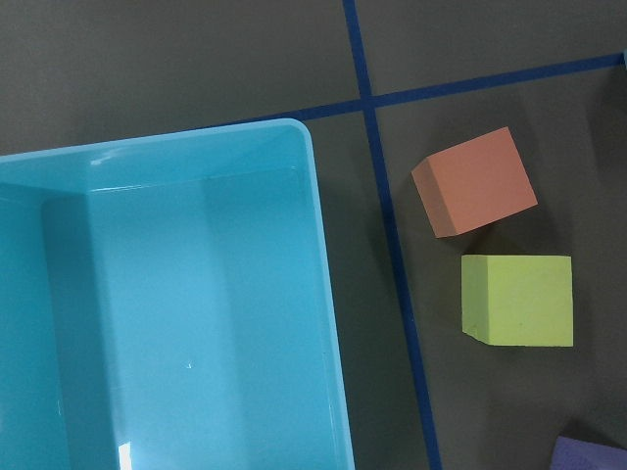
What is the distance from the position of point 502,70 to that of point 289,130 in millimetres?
212

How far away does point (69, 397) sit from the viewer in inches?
14.89

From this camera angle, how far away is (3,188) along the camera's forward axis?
33.0 cm

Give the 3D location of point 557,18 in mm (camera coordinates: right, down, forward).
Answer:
(211, -189, 390)

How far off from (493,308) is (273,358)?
7.01 inches

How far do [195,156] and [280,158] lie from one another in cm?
6.6

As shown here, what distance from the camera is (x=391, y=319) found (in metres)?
0.382

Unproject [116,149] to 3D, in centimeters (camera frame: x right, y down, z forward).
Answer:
(-12.5, -5.6, 28.9)

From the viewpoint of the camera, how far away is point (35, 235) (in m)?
0.375

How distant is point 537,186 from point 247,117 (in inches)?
9.96

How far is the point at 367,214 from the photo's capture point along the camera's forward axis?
0.385m

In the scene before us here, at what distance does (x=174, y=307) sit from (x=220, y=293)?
4.0cm

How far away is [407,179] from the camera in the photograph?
0.386 metres

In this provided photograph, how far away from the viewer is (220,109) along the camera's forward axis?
388mm

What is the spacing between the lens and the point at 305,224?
38.2 cm

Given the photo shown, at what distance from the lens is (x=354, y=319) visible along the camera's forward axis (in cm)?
38.3

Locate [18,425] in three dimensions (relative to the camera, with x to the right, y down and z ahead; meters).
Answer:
(-0.216, 0.138, 0.330)

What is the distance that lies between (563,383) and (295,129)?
0.305 m
